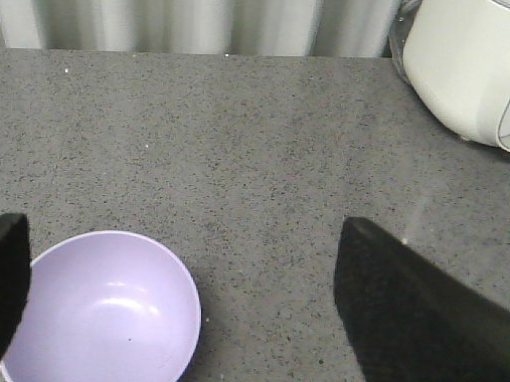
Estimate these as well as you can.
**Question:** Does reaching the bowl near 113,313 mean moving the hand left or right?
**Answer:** Left

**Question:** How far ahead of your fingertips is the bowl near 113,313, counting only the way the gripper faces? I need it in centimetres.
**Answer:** 20.5 cm

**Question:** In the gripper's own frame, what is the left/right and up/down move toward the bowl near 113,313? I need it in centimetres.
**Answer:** Left: 5.5 cm, down: 19.9 cm

